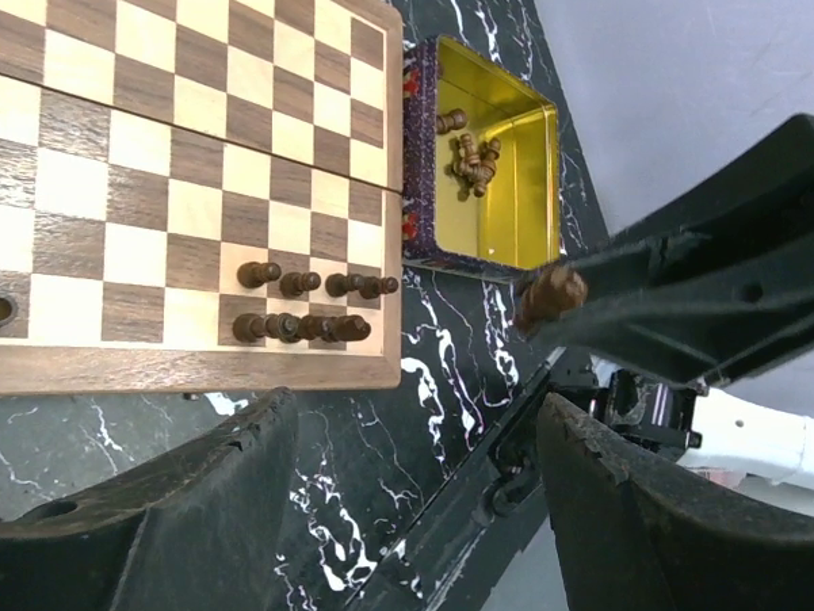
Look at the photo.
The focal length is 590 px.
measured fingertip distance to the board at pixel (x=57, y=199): 23 cm
